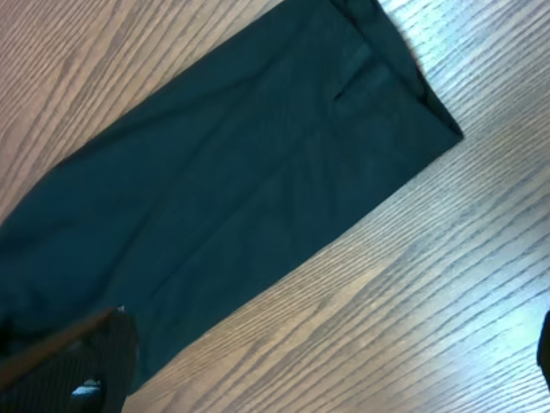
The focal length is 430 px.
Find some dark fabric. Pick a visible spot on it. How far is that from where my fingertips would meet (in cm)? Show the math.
Where the fingertips would meet: at (336, 330), depth ≈ 9.5 cm
Dark fabric: at (227, 178), depth ≈ 32.9 cm
Ahead = object depth - fingertip depth = 32.9 - 9.5 = 23.4 cm
Right of the fingertips ≈ -8.3 cm
Down from the fingertips ≈ -2.9 cm
Distance = sqrt(ahead^2 + right^2 + down^2) = sqrt(23.4^2 + (-8.3)^2 + (-2.9)^2) = 25.0 cm
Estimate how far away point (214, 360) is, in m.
0.375
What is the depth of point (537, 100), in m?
0.267
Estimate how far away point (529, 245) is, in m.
0.284
